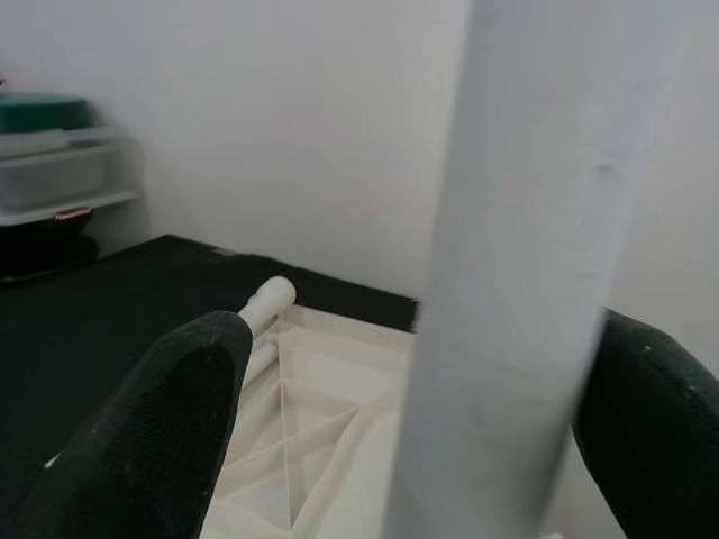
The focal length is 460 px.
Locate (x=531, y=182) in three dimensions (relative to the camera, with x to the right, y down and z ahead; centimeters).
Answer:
(2.4, -1.3, 6.6)

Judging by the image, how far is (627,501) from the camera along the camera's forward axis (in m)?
0.072

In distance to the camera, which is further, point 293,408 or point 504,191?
point 293,408

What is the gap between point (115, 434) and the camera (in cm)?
6.1

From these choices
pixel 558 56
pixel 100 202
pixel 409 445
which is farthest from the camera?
pixel 100 202

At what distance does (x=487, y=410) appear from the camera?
0.076 metres

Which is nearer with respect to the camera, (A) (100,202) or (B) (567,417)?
(B) (567,417)

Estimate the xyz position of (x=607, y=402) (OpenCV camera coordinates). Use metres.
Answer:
(0.040, 0.021, 0.075)

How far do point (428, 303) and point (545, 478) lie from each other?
3.7 cm

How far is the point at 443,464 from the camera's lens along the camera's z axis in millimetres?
81

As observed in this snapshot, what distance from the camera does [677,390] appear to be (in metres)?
0.066

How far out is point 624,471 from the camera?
72 millimetres

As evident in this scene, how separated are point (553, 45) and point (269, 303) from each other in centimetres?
59.4

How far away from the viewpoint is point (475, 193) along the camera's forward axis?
70mm

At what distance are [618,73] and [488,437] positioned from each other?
5.9 cm

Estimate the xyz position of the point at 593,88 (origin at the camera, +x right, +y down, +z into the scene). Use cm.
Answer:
(3.1, -2.5, 6.2)

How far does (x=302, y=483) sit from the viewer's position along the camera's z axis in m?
0.399

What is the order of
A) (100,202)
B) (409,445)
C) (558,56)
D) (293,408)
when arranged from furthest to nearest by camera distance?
(100,202)
(293,408)
(409,445)
(558,56)

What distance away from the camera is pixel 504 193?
0.222ft

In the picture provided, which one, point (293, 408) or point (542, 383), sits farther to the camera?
point (293, 408)

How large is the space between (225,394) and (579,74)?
77 millimetres
